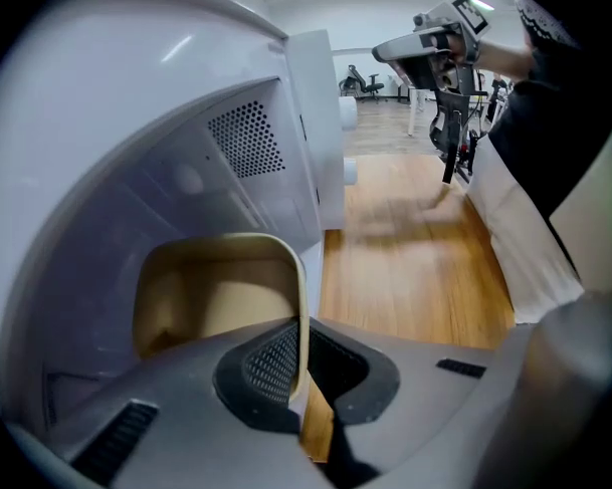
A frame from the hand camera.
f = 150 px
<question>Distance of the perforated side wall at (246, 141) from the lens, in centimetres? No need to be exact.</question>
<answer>10 centimetres</answer>
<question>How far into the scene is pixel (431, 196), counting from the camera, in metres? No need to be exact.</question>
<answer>0.26 metres</answer>
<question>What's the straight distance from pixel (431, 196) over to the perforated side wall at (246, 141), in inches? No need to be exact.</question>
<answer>14 inches</answer>
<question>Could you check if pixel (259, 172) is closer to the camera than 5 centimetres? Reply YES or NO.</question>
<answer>NO</answer>
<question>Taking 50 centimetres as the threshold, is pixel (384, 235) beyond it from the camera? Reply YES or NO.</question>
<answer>NO</answer>
